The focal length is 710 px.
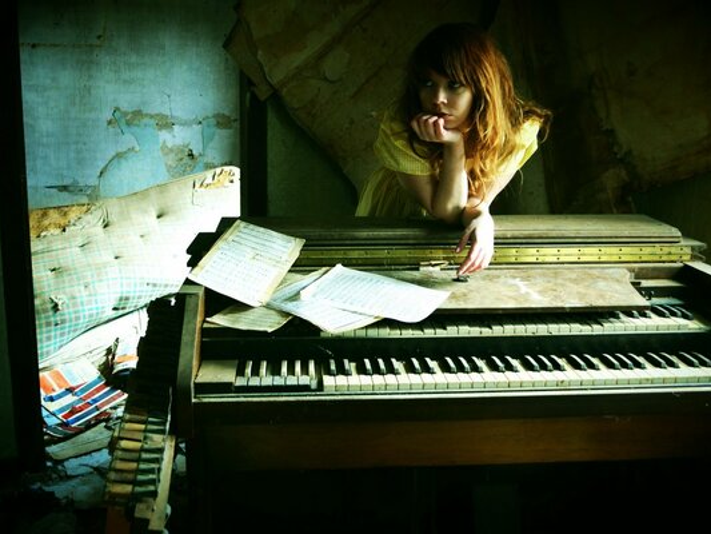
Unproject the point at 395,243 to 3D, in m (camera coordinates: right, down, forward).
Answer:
(0.14, -0.08, 2.45)

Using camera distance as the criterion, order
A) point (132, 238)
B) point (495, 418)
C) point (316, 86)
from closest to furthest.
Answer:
point (495, 418), point (316, 86), point (132, 238)

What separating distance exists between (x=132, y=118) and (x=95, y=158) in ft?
1.24

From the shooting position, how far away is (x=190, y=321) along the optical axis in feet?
6.55

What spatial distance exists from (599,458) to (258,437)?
110cm

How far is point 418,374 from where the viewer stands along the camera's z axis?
2.05 meters

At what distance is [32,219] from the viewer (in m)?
4.59

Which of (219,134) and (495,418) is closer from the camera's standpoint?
(495,418)

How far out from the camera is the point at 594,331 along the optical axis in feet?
7.14

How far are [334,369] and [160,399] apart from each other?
19.1 inches

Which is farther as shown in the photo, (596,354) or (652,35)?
(652,35)

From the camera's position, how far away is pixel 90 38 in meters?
4.76

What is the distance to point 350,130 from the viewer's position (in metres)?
3.79

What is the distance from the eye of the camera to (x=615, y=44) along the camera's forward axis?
10.9 feet

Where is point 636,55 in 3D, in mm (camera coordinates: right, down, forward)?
(1274, -957, 3246)

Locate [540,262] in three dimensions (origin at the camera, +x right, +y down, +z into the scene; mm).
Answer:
(650, -16, 2508)

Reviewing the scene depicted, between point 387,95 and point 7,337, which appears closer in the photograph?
point 7,337

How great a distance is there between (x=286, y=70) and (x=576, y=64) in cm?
144

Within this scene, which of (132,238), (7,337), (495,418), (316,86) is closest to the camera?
(495,418)

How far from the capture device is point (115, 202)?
4809mm

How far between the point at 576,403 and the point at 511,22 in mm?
2276

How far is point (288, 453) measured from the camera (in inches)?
85.6

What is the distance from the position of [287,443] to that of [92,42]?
3656 millimetres
